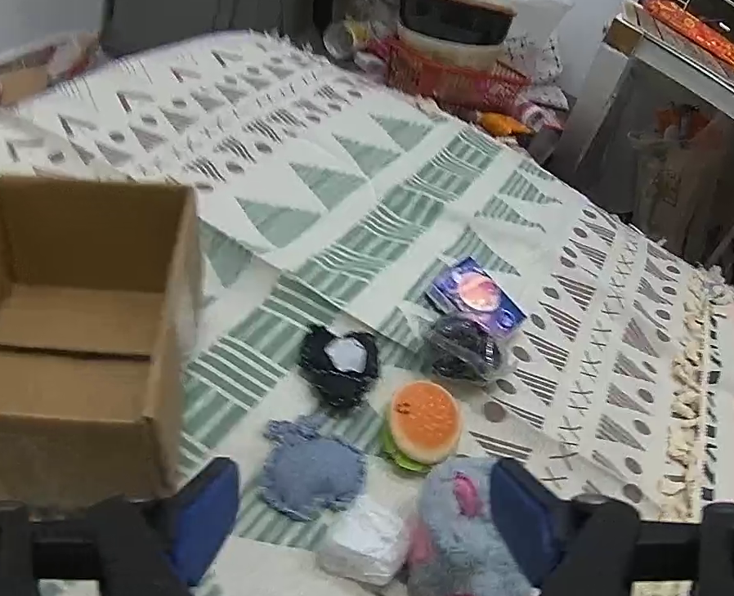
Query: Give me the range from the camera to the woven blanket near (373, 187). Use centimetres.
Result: 58.8
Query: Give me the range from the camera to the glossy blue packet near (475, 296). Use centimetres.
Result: 46.4
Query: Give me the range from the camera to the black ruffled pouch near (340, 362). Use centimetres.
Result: 39.3
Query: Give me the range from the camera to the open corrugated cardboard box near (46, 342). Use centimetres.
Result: 36.5
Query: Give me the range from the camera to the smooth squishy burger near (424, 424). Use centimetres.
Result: 36.1
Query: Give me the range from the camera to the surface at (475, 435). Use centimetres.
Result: 39.8
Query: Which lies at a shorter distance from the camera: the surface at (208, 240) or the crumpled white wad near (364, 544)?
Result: crumpled white wad near (364, 544)
